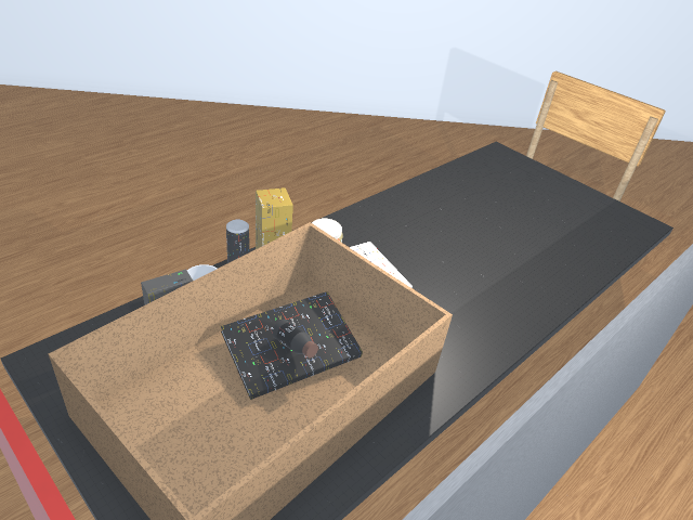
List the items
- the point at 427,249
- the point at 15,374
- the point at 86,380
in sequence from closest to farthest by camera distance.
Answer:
the point at 86,380 < the point at 15,374 < the point at 427,249

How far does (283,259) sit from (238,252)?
13.1cm

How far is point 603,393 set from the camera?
52.94 inches

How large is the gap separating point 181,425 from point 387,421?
1.271ft

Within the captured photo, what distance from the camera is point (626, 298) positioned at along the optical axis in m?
2.483

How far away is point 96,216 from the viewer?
2.568m

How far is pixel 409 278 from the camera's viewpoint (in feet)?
4.759

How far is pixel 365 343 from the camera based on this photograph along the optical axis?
125.6 centimetres

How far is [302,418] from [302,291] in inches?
14.18

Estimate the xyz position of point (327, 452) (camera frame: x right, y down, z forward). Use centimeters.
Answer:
(-3.2, 32.9, 97.7)

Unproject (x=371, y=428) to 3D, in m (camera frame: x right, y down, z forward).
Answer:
(0.049, 0.322, 1.089)

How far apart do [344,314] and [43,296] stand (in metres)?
1.405

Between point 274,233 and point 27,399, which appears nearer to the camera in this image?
point 27,399

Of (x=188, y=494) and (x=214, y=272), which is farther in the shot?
(x=214, y=272)

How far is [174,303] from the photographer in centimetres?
109.3

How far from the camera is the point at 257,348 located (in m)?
1.164

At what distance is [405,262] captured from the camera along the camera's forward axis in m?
1.501
